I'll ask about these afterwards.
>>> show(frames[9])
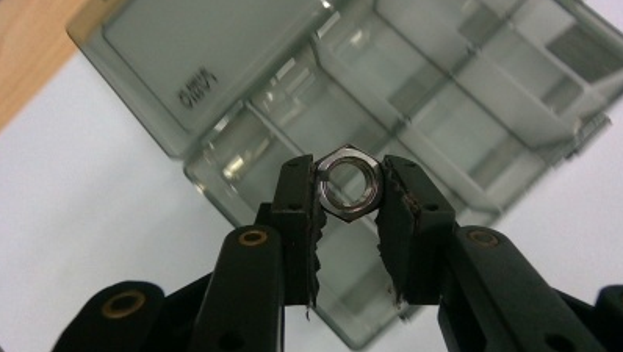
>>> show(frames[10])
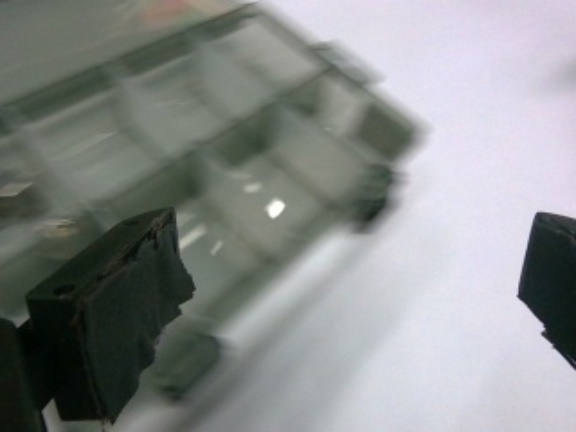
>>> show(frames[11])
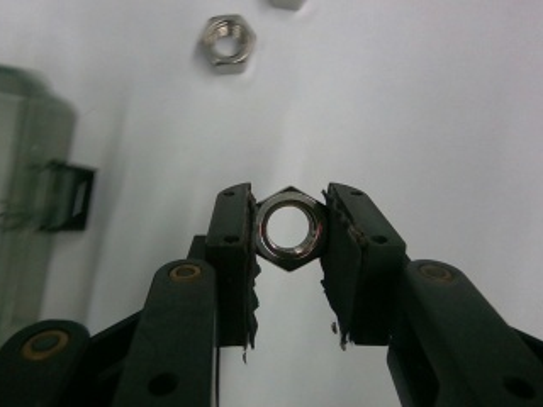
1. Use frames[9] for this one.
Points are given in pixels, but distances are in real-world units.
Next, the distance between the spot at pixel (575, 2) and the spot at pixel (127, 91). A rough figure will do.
247 millimeters
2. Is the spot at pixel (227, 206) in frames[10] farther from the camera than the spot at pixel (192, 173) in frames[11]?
yes
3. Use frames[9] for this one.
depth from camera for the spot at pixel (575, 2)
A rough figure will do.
159 millimeters
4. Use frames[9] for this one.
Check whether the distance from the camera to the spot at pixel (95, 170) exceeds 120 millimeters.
yes
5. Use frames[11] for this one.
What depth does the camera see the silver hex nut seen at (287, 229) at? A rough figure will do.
163 millimeters
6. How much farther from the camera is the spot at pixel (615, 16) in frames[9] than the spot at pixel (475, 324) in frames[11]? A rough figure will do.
136 millimeters
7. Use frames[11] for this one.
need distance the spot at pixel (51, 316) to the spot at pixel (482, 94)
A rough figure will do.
216 millimeters
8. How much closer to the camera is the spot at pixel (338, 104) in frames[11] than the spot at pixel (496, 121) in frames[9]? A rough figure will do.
30 millimeters
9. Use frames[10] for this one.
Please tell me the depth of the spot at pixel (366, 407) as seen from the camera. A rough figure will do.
166 millimeters
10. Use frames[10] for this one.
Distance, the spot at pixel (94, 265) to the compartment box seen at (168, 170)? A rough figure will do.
104 millimeters
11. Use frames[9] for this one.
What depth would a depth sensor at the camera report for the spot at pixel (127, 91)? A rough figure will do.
209 millimeters
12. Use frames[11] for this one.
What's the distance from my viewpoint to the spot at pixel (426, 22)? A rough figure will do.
170 millimeters
